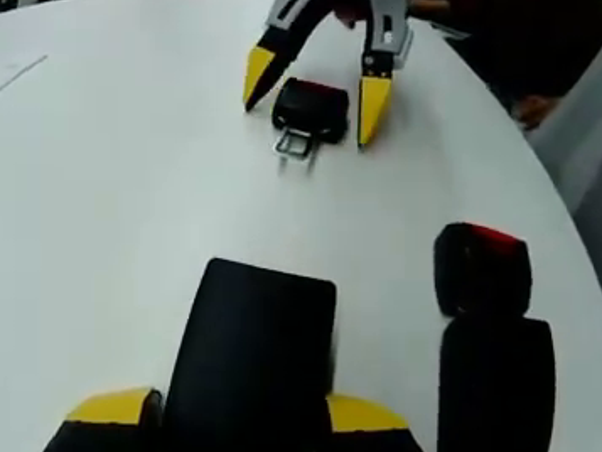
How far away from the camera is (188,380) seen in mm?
94

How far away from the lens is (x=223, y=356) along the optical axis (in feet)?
0.329

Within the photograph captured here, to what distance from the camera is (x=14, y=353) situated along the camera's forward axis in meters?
0.115

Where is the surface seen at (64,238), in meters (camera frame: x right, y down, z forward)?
(-0.127, 0.007, 0.163)

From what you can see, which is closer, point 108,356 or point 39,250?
point 108,356

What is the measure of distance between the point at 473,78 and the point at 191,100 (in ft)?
1.291

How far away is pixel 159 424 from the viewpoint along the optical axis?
0.294 ft

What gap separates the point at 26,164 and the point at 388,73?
0.272 metres

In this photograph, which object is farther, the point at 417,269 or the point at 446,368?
the point at 417,269

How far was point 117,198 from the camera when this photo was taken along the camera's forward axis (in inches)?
7.46

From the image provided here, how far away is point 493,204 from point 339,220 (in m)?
0.130

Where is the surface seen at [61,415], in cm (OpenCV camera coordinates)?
(-9.2, 7.8, 10.5)

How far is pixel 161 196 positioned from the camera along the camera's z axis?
0.195m

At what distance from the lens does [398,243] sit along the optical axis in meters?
0.199

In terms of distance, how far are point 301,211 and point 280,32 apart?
146 mm

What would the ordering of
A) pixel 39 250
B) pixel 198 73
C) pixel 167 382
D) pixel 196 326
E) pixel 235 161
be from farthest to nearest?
pixel 198 73 > pixel 235 161 > pixel 39 250 > pixel 167 382 > pixel 196 326

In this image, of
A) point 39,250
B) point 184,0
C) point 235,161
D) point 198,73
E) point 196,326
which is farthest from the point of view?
point 184,0

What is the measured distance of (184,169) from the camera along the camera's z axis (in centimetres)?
21.4

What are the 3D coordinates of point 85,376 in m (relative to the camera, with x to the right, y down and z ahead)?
(-0.087, 0.064, 0.119)

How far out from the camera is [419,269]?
0.189 meters

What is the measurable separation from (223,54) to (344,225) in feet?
0.872

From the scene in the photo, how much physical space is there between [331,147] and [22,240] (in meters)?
0.212

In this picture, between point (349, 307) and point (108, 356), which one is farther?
point (349, 307)
